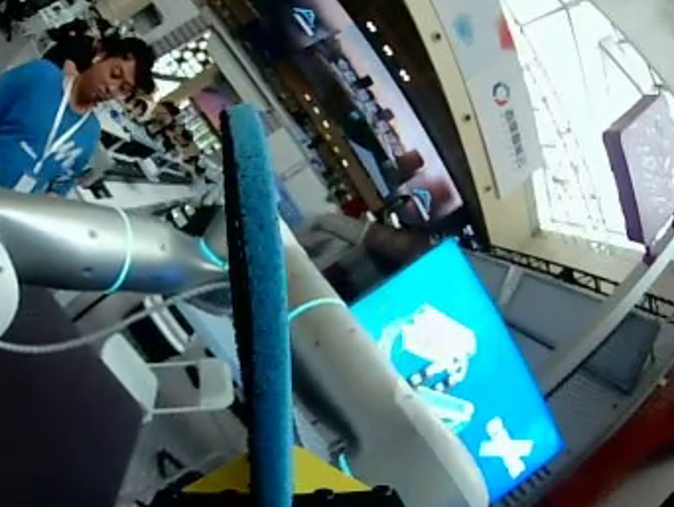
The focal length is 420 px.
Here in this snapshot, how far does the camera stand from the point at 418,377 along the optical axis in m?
1.46

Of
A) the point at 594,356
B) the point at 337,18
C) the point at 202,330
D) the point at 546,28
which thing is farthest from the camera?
the point at 337,18

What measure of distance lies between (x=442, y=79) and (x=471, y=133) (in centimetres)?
108.2

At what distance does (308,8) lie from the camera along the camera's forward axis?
7.01 m

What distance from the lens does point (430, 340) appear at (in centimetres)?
147.1

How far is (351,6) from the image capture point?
725.1cm

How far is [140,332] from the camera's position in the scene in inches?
106.85

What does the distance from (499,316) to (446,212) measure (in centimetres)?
631.7

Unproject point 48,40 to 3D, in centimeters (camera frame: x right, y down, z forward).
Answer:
(-381.7, -308.7, 418.1)

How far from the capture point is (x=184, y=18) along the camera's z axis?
6620 millimetres

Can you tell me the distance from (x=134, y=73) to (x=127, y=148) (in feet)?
9.06

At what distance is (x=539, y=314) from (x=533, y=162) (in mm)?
5133

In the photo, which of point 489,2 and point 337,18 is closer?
point 489,2

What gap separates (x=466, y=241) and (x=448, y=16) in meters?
4.16

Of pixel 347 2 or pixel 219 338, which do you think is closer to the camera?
pixel 219 338

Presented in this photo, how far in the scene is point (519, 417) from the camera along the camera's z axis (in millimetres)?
1450

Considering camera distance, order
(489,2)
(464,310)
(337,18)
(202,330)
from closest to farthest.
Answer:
(464,310), (202,330), (489,2), (337,18)

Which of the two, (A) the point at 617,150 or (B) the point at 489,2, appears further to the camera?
(B) the point at 489,2

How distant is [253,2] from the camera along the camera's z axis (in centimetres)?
686.1

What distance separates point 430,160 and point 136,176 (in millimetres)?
5515

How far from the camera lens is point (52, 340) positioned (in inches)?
28.80

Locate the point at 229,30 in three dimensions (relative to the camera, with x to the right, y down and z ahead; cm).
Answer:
(-189.9, -429.8, 696.3)

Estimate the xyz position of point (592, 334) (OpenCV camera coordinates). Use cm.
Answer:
(129.9, 36.9, 178.9)
